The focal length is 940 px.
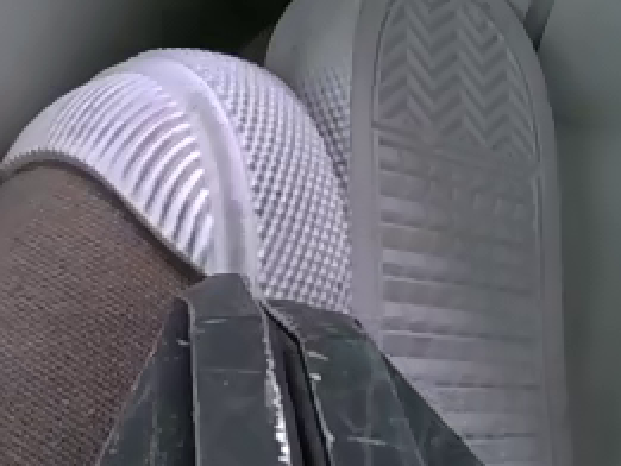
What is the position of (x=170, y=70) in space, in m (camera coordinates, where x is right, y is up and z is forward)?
(-0.019, 0.022, 0.125)

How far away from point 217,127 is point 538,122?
0.185 feet

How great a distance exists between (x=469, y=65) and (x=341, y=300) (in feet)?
0.142

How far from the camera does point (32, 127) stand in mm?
128

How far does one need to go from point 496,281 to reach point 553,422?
2.5 centimetres

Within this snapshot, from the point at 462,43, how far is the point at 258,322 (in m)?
0.076

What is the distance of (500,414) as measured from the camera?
139 mm

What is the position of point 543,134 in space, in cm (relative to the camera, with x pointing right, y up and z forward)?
(3.6, 1.5, 15.2)

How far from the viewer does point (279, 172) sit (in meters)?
0.122

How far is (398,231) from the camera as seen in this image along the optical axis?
0.133 metres

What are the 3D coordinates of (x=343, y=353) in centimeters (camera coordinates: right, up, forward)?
(0.3, -1.0, 7.8)

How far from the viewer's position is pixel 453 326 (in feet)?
0.450

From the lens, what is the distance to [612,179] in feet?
0.582

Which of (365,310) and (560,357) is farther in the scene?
(560,357)

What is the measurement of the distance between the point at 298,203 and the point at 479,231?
1.31 inches

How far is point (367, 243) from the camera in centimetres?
13.0

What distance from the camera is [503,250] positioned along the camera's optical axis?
145 millimetres

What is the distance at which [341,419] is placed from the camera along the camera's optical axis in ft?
0.230

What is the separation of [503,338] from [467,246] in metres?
0.015
